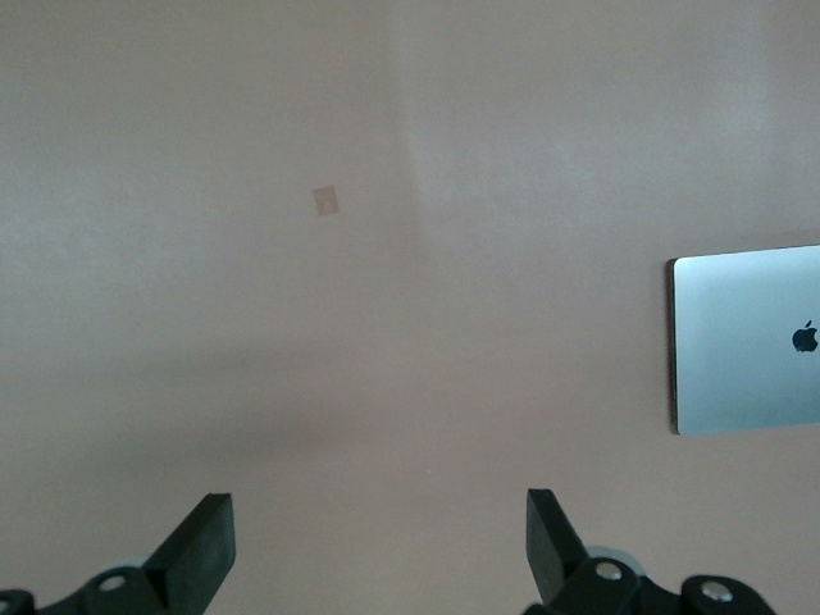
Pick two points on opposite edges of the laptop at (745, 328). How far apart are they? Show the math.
Actual size ≈ 20.9 cm
Endpoints: (744, 253), (748, 428)
Size in the image = √((748 - 744)² + (428 - 253)²) = 175 px
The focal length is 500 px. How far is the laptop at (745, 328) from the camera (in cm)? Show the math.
Depth = focal length × actual size / size in the image = 500 × 20.9 / 175 = 59.7 cm
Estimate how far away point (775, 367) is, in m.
0.58
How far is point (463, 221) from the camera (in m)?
0.55
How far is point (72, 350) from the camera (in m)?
0.56
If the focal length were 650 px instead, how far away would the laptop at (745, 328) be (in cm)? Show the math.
Depth = focal length × actual size / size in the image = 650 × 20.9 / 175 = 77.6 cm
